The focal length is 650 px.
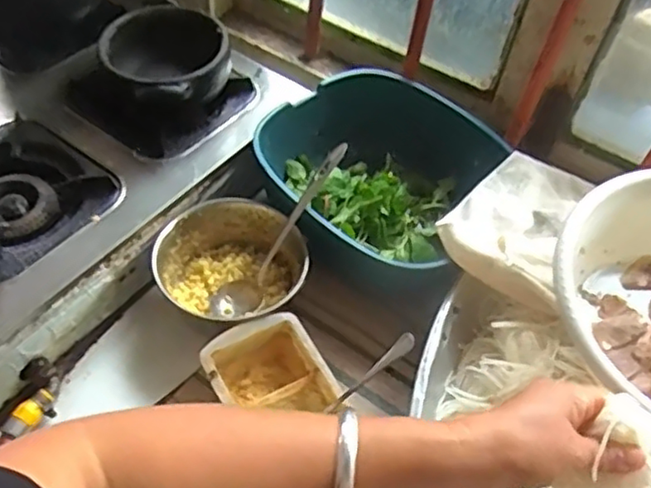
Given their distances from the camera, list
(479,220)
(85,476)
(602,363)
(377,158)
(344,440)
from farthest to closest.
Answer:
(377,158)
(479,220)
(602,363)
(344,440)
(85,476)

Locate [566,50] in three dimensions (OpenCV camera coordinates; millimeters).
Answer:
(275, -220, 743)

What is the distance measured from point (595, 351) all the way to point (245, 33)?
67.4cm

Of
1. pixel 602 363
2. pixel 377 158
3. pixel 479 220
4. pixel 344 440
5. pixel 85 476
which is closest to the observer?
pixel 85 476

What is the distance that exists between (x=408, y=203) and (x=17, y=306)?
18.24 inches

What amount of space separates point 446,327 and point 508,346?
0.063m

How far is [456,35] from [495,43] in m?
0.050

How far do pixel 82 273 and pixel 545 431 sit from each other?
17.53 inches

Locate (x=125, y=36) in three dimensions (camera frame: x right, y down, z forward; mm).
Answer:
(-231, -239, 752)

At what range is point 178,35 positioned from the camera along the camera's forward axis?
0.755 m

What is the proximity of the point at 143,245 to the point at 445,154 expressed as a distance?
1.420 ft

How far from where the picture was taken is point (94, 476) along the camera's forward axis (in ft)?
1.022

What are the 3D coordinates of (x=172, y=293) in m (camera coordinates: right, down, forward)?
(-0.164, 0.053, 0.701)

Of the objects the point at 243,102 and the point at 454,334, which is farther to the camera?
the point at 243,102

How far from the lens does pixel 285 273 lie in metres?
0.735

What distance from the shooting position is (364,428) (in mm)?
368

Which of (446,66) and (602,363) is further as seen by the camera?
(446,66)

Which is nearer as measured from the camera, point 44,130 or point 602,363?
point 602,363

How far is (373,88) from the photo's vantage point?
837mm

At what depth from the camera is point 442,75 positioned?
0.848m

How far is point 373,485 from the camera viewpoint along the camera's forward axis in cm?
36.1

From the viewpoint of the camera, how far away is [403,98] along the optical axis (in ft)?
2.809

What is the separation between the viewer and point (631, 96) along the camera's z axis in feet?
2.493
